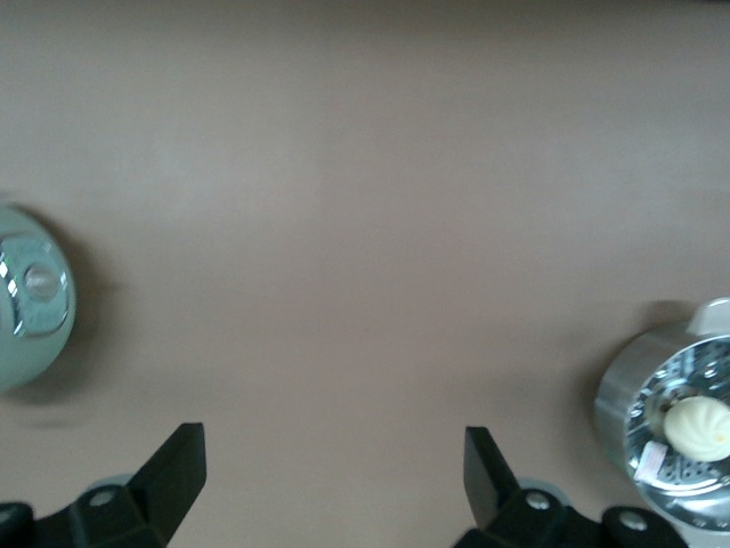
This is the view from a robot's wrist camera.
(1) Find the depth of point (173, 393).
Solution: 0.599 metres
(2) please estimate depth for point (229, 489)
Solution: 0.610 metres
(3) What is the distance between the camera and point (112, 64)?
Solution: 0.561 metres
(4) Give the depth of point (568, 468) relative to the camera.
Solution: 0.590 metres
